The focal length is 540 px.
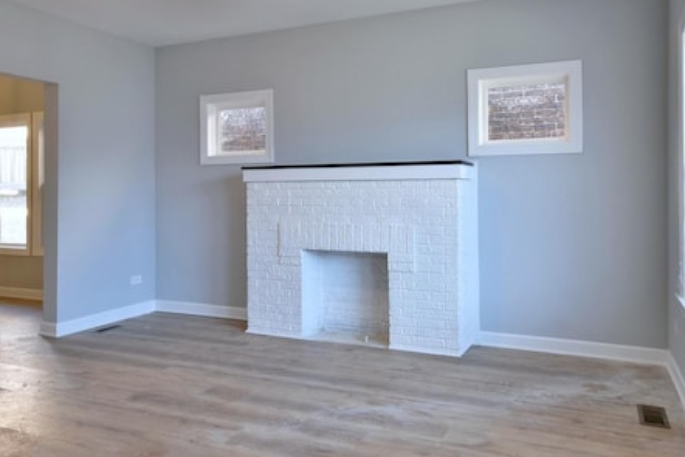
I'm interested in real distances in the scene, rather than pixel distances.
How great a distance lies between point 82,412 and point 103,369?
0.80m

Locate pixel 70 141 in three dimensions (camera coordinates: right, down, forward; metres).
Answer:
(-2.43, -0.79, 4.93)

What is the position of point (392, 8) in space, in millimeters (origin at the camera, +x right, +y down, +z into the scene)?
(427, -1862, 4380)

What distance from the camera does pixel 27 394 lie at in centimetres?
355

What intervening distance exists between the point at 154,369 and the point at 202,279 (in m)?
1.71

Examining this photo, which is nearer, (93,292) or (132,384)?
(132,384)

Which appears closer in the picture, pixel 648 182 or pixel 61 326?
pixel 648 182

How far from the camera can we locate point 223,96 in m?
5.34

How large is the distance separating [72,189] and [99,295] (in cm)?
104

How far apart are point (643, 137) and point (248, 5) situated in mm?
3243

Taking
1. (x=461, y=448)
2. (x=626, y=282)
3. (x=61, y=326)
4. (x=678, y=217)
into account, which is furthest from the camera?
(x=61, y=326)

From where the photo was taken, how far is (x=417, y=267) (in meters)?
4.15

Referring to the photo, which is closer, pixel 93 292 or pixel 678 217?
pixel 678 217

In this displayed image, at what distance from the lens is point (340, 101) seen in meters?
4.78

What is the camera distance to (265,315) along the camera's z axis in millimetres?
4825

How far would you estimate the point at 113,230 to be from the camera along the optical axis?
5385mm

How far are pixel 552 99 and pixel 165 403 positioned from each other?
135 inches

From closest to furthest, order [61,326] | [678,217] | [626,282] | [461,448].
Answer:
[461,448] < [678,217] < [626,282] < [61,326]

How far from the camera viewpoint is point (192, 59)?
5513 mm

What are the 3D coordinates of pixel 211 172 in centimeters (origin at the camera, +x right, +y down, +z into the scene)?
(-131, -57, 547)

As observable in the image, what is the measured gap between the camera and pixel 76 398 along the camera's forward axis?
3.44 m

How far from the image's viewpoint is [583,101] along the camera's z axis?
3.84 m

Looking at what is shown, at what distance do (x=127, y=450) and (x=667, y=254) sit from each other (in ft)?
11.7
